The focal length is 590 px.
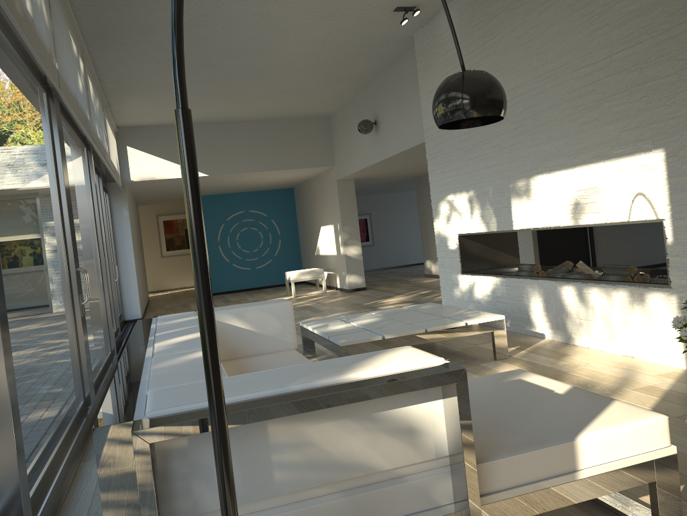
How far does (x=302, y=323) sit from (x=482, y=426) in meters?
3.23

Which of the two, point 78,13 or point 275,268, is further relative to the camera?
point 275,268

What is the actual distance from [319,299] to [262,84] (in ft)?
11.8

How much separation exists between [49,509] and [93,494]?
0.92 ft

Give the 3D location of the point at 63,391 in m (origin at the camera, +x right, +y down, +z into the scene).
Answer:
(-1.46, 0.73, 3.10)

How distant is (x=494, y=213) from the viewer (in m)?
5.25

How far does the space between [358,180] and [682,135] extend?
25.1ft

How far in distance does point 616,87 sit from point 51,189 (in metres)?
3.48

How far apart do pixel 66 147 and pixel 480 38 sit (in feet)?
11.4

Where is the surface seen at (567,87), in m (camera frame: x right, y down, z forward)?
(1.56, -1.14, 4.16)

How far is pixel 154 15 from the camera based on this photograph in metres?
5.11

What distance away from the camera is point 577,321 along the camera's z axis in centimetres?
435

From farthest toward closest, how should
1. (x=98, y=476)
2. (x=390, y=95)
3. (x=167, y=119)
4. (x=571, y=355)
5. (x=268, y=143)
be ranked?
1. (x=268, y=143)
2. (x=167, y=119)
3. (x=390, y=95)
4. (x=571, y=355)
5. (x=98, y=476)

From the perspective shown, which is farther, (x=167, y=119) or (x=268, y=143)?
(x=268, y=143)

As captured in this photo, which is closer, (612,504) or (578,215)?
(612,504)

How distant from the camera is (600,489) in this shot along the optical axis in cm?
165

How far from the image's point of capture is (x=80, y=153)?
5072 mm

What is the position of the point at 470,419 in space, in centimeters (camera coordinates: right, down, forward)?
(31, 41, 145)

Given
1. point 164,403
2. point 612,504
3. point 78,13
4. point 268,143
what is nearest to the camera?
point 164,403

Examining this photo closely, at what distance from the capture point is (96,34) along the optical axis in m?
5.40

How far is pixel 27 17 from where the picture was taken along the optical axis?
116 inches

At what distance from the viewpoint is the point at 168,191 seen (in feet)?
37.1

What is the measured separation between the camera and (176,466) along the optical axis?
4.36ft
